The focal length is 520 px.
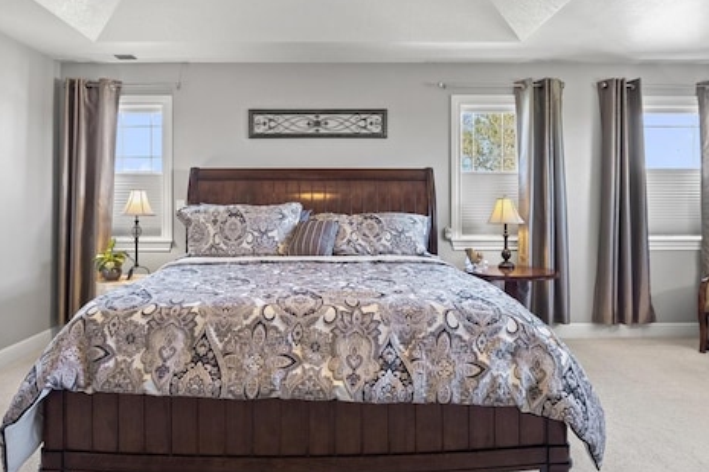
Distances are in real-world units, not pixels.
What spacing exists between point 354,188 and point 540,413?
107 inches

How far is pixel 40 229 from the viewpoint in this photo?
13.8 feet

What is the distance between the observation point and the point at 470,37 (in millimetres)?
3980

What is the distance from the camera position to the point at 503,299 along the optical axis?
2.41 m

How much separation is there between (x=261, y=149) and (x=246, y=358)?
2888 mm

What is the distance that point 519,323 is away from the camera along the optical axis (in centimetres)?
219

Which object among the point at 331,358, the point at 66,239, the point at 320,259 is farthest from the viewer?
the point at 66,239

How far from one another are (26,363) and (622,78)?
5.50m

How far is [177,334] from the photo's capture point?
2032mm

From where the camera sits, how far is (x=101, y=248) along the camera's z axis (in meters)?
4.36

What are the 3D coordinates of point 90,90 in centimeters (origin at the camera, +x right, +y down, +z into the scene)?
(-232, -128, 437)

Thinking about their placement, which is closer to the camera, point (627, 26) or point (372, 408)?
point (372, 408)

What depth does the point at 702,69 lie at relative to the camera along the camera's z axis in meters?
4.94

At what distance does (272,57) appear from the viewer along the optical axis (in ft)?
14.2

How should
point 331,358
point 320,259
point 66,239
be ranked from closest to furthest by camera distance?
point 331,358, point 320,259, point 66,239

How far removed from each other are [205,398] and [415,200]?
2.93m

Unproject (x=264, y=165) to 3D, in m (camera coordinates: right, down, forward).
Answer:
(-0.81, -0.64, 4.61)

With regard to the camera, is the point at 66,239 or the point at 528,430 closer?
the point at 528,430

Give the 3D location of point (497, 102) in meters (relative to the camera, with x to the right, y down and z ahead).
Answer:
(1.28, -1.21, 4.80)

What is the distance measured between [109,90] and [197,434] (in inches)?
135

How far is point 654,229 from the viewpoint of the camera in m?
5.05

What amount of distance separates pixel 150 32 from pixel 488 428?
3.47 meters

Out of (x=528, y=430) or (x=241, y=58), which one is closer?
(x=528, y=430)
